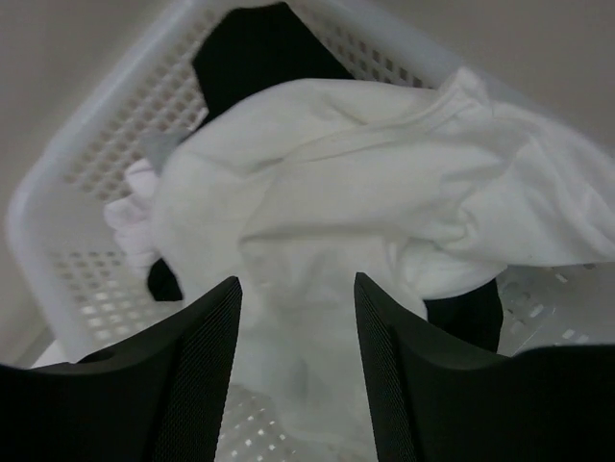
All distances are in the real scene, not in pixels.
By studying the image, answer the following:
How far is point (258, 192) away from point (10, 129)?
0.565 ft

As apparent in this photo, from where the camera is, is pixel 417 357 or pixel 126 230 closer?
pixel 417 357

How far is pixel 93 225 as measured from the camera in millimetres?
266

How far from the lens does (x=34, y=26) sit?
0.211m

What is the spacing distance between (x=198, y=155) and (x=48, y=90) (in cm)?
11.7

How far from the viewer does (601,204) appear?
0.151m

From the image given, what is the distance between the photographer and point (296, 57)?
208 millimetres

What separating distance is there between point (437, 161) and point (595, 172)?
0.204 feet

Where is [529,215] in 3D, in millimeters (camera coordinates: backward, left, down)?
(-162, -96, -8)

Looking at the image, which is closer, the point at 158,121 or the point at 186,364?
the point at 186,364

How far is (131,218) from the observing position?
0.258 meters

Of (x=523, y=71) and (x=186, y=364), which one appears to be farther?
(x=523, y=71)

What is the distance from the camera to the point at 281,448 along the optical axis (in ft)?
0.803

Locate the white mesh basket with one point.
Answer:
(87, 192)

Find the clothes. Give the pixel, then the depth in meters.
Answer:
(365, 192), 0.173 meters

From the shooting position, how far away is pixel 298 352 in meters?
0.201

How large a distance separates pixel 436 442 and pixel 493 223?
0.415 feet

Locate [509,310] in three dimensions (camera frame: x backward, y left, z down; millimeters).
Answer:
(-244, -130, 49)

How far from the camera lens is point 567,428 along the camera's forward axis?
0.106 feet

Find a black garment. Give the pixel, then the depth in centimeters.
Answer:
[260, 49], 20.9 centimeters
